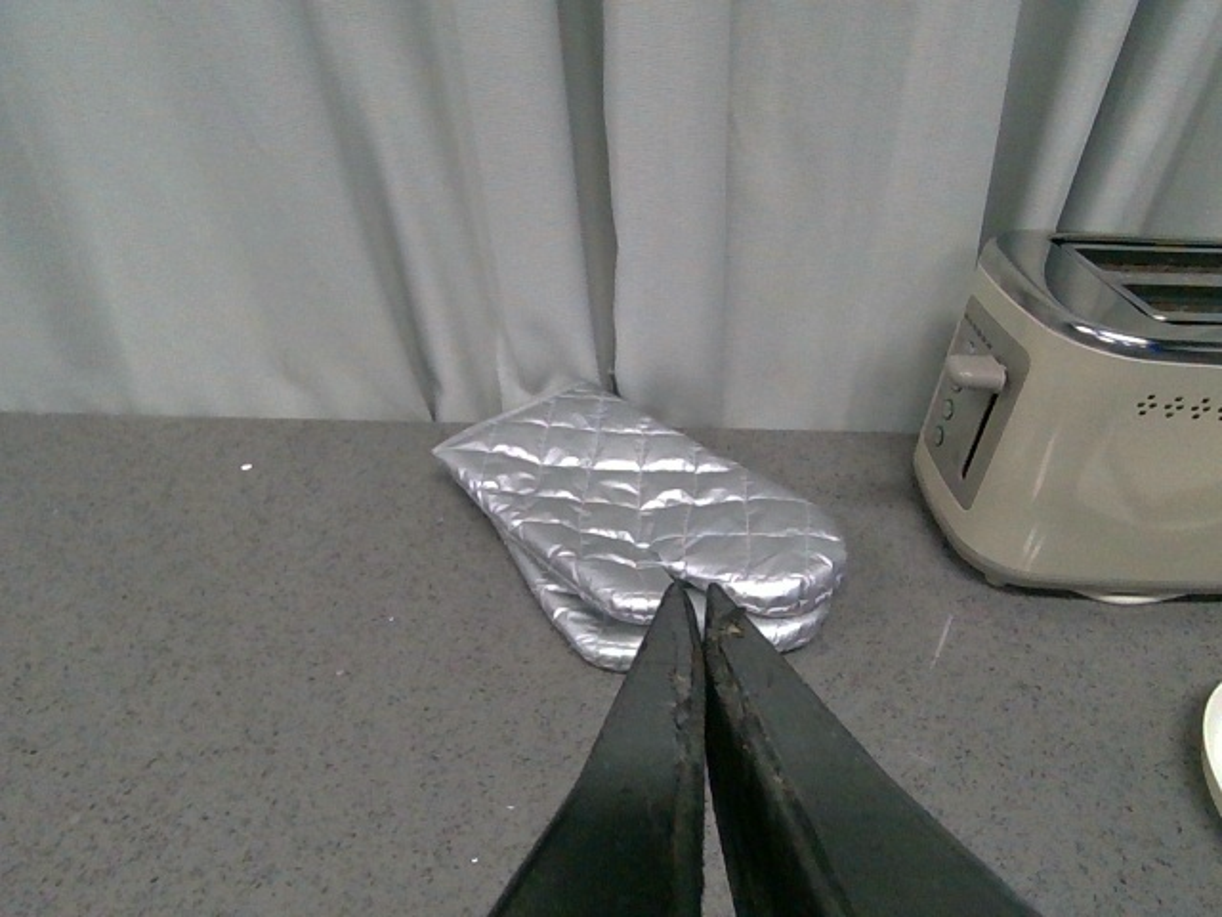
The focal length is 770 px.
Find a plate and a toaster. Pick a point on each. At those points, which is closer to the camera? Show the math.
Plate: at (1211, 749), depth ≈ 38.2 cm
Toaster: at (1066, 459), depth ≈ 42.2 cm
Comparison: 38.2 < 42.2
Closer to the camera: plate
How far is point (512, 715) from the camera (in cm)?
40.4
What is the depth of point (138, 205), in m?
0.534
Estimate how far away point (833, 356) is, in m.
0.603
